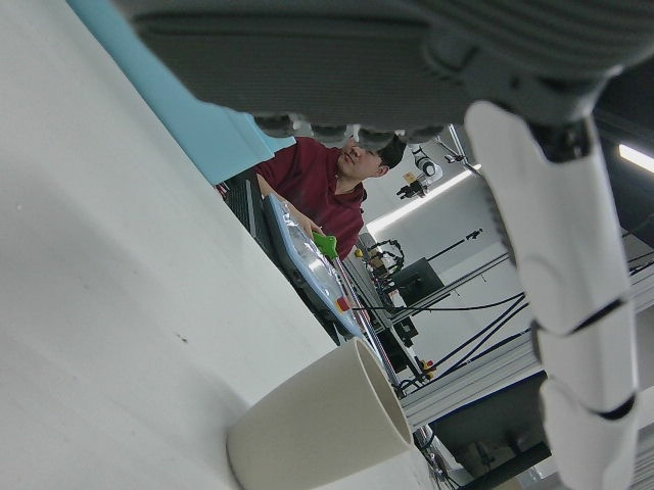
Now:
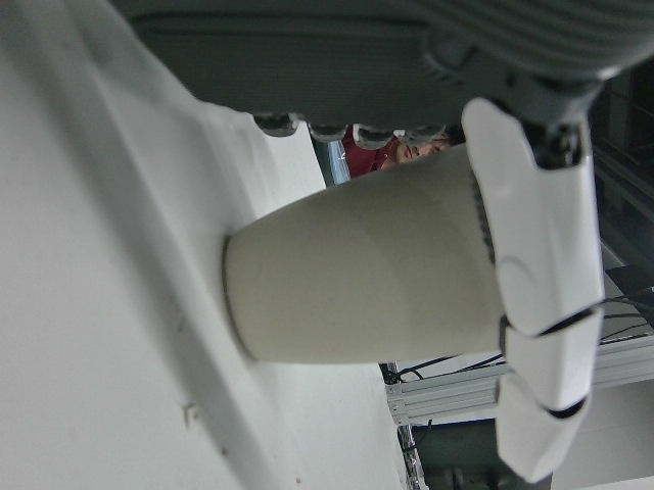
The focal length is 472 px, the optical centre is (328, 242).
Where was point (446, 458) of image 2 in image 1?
[466, 436]
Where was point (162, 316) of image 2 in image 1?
out of view
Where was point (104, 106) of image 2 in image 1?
[152, 439]
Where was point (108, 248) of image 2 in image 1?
out of view
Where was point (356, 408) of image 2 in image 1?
hidden
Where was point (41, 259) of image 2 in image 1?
out of view
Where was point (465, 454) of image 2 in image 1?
[481, 428]
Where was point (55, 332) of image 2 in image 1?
out of view
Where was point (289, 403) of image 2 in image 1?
out of view
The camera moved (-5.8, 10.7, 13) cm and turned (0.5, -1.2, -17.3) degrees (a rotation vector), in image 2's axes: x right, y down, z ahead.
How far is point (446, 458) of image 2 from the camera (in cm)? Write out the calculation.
In image 1: (466, 436)
Lens distortion: small
Without the rotation = (466, 436) rotated by (-0.5, 1.2, 17.3) degrees = (412, 476)
Parallax in x = 412 − 446 = -34 px
Pixels from centre = 412 − 328 = 84 px
Depth = (focal length × move right − pixels from centre × move ahead) / parallax = (472 × (-5.8) − 84 × 13) / (-34) = (-2737.6 − 1092) / (-34) = -3829.6 / (-34) = 112.6 cm
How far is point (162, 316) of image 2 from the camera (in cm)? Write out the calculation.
In image 1: out of view, so can't triangulate
Depth by eye ≈ 12.2 cm
